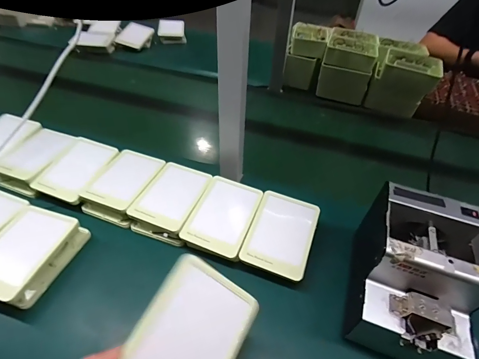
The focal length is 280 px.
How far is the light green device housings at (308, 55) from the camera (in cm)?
91.0
